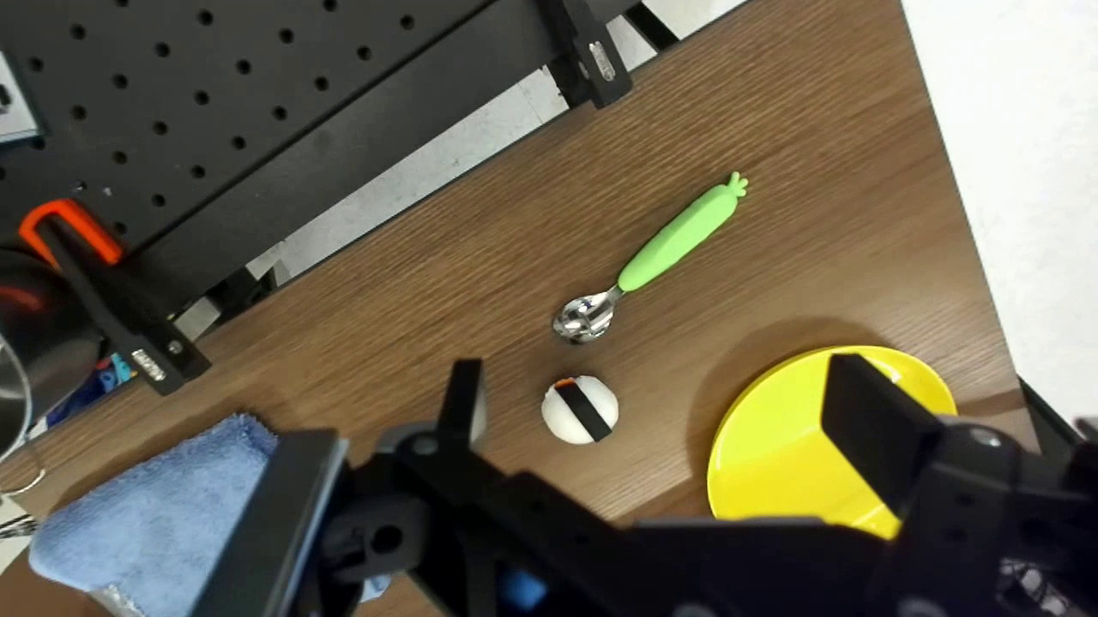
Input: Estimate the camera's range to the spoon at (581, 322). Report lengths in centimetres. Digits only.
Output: 41.0
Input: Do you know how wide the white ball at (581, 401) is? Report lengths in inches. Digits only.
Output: 2.0
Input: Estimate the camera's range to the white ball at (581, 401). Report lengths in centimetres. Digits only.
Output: 41.4
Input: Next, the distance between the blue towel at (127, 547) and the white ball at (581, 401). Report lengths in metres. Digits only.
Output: 0.324
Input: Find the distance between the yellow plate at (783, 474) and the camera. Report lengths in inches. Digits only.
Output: 18.2
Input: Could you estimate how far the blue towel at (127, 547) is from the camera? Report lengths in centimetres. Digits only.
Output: 42.8
